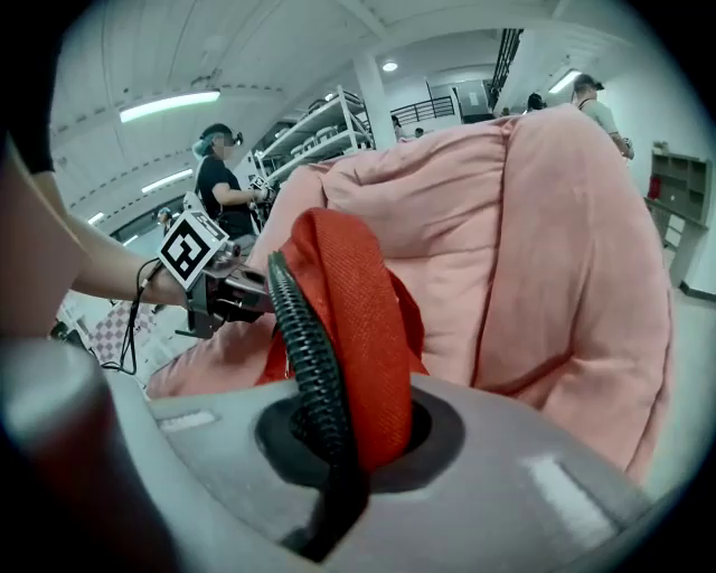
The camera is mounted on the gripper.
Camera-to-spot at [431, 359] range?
22.6 centimetres
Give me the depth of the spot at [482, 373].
17.0 centimetres
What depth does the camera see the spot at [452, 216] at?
21.6 centimetres
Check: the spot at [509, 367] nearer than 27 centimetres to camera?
yes
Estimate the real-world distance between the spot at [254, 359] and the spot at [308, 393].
33.8 centimetres
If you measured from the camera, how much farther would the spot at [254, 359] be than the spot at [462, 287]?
9.6 centimetres
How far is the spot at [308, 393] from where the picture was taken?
6.4 centimetres
